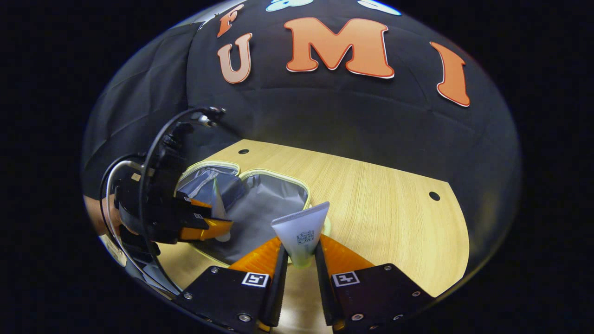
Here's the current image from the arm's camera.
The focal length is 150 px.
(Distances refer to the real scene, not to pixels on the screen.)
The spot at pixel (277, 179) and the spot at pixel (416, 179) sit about 542 mm from each other.
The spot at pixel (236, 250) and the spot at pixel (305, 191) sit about 225 mm from each other.
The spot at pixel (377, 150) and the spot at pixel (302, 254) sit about 527 mm from each other.
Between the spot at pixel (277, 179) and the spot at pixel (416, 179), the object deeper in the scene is the spot at pixel (416, 179).
